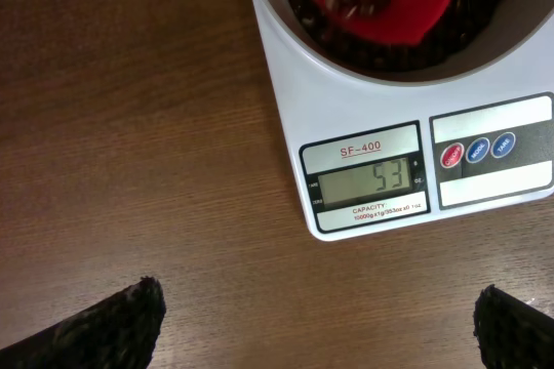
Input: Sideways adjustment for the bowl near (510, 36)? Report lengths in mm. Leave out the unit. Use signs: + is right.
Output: 70
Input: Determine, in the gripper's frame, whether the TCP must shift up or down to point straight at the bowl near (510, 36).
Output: up
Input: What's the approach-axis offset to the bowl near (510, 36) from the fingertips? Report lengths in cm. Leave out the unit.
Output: 6.5
